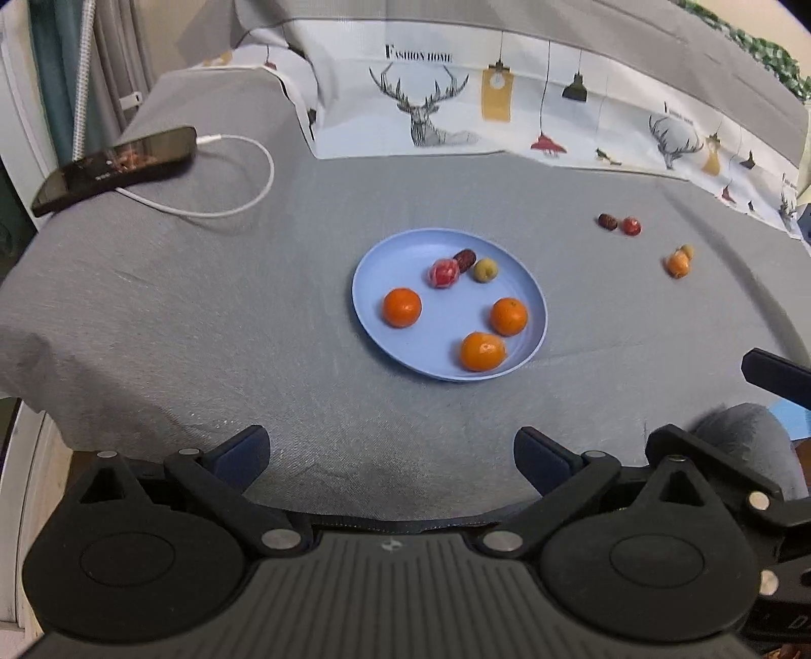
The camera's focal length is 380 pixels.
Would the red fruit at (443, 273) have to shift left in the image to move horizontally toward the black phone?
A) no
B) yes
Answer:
B
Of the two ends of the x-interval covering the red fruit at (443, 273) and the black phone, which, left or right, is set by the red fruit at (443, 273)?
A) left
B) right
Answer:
B
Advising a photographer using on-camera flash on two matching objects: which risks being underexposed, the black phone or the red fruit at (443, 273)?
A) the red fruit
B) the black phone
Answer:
A
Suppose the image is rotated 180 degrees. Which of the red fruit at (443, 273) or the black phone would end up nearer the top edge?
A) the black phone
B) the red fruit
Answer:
B
